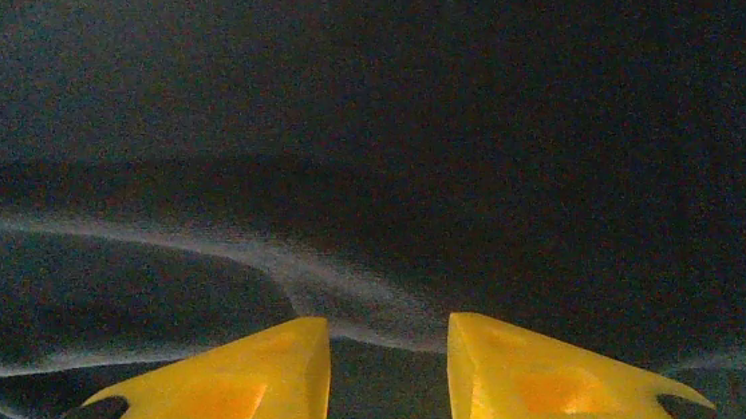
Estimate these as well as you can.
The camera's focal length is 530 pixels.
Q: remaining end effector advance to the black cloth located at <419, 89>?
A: 2.0 in.
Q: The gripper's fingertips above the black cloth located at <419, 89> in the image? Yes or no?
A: No.
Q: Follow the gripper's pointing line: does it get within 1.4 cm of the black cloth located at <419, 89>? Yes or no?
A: No.
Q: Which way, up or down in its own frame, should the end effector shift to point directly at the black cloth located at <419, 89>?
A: Up.
